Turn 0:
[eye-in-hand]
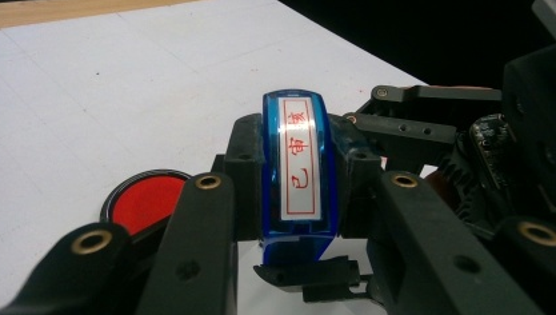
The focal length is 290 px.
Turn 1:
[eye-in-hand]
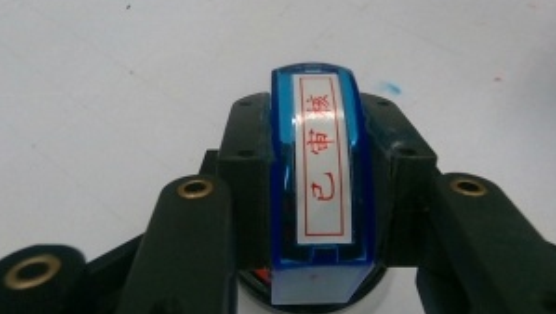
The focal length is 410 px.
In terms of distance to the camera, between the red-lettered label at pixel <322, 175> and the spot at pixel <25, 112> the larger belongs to the spot at pixel <25, 112>.
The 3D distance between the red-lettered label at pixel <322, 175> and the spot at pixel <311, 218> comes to 1.0 centimetres.
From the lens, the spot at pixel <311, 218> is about 8.9 centimetres away.
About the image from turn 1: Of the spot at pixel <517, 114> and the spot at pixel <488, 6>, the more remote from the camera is the spot at pixel <488, 6>.
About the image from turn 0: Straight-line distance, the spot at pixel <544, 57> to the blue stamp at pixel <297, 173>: 8.4 centimetres.
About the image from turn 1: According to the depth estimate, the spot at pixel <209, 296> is 5.4 centimetres from the camera.
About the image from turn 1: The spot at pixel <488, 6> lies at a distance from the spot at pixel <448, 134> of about 10.9 centimetres.
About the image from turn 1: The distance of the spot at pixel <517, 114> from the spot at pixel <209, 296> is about 20.2 centimetres.
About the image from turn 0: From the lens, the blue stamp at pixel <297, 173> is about 9.1 centimetres away.
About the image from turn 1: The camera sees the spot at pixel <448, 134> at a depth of 19.6 centimetres.
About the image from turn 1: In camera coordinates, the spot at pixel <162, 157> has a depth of 18.9 centimetres.
